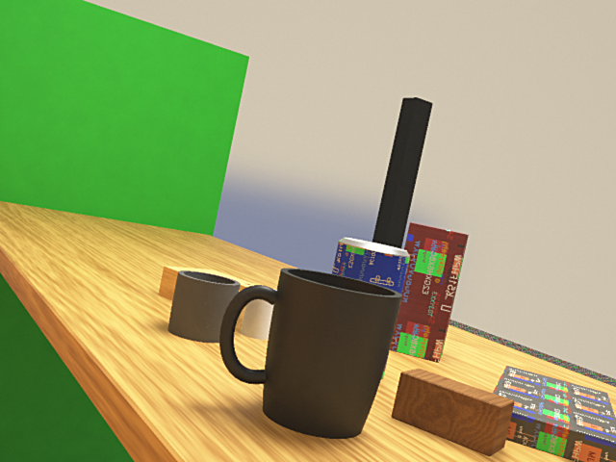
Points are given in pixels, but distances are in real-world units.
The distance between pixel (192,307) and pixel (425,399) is 23.5 cm.
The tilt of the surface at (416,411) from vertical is 0°.
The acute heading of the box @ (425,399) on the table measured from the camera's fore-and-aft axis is 56°.
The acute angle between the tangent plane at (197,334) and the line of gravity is 3°.
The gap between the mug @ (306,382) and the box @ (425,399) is 3.2 cm.
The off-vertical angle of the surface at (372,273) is 0°.
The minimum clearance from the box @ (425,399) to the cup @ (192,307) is 19.1 cm.
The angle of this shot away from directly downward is 88°.
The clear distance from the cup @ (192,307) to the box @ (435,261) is 20.0 cm.
